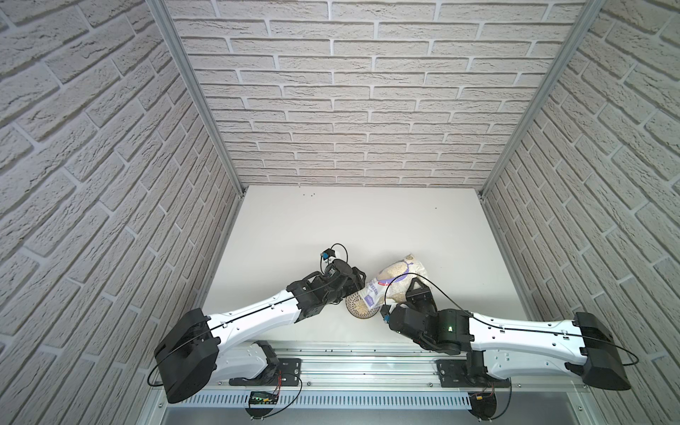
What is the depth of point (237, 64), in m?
0.834
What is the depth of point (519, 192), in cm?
101.9
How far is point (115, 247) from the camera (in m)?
0.594
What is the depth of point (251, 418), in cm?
68.0
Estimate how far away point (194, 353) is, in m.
0.409
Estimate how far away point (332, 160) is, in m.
1.128
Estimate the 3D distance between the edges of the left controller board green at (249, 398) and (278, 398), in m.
0.087
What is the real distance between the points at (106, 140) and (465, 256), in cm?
115.0
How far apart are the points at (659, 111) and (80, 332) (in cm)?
130.2
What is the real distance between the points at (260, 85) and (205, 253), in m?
0.651
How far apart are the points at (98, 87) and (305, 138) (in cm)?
61.2
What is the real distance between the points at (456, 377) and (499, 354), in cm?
18.9
